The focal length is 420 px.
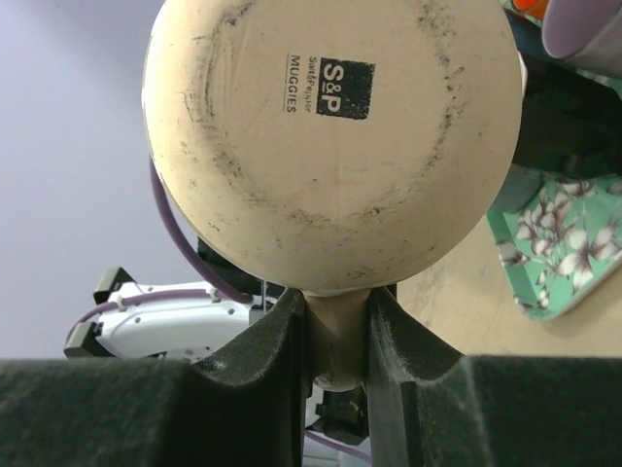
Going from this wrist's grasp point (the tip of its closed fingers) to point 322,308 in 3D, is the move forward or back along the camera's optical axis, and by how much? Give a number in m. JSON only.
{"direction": "back", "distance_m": 0.036}

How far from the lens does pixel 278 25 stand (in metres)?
0.08

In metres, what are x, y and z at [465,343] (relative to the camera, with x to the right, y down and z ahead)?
(0.183, 0.131, 0.487)

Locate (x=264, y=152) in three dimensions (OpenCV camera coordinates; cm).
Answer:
(-0.9, -1.6, 8.6)

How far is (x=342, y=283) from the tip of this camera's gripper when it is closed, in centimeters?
5.2

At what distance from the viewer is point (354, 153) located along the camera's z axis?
0.282 ft

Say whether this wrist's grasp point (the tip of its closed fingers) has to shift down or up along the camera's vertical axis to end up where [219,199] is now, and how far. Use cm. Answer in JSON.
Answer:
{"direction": "up", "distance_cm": 2.5}

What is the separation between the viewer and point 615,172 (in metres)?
0.30

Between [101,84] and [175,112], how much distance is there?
2.666ft

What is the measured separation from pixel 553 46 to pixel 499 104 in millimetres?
265

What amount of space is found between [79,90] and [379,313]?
2.778 ft

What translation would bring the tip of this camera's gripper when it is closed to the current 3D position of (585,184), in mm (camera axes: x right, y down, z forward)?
(224, -60, 192)

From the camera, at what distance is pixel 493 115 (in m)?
0.09

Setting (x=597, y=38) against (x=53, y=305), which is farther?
(x=53, y=305)

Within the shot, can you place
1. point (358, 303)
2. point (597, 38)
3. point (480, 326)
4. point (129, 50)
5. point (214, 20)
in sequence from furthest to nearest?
point (129, 50), point (480, 326), point (597, 38), point (358, 303), point (214, 20)

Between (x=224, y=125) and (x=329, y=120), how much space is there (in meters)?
0.02

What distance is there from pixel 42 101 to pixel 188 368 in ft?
2.98

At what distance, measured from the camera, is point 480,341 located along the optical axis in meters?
0.46

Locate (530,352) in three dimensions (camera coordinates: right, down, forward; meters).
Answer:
(0.202, 0.110, 0.371)

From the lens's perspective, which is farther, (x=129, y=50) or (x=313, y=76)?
(x=129, y=50)

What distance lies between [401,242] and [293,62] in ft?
0.14

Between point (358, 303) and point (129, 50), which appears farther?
point (129, 50)

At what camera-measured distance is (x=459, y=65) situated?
3.33 inches

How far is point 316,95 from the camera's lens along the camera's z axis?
8.4 cm

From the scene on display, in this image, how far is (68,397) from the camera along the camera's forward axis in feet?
0.11

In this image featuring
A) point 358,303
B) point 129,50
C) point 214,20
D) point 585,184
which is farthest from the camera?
point 129,50

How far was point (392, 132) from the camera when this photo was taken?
0.281ft
